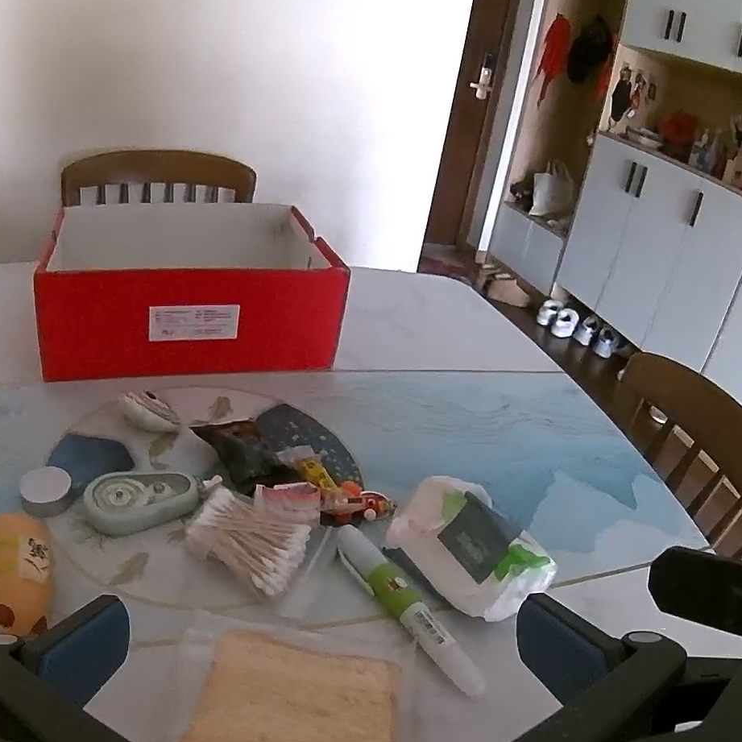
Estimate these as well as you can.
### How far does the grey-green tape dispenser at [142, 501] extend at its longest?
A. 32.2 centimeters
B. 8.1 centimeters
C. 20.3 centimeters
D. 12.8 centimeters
B

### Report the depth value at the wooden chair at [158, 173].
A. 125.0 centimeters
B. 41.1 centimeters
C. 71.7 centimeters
A

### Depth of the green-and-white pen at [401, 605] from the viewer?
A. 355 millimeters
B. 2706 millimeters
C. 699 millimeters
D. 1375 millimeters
A

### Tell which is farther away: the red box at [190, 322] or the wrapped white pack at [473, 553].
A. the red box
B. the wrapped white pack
A

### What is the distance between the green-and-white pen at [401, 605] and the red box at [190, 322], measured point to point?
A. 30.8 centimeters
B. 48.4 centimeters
A

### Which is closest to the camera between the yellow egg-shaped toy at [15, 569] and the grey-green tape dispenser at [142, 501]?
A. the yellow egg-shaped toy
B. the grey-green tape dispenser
A

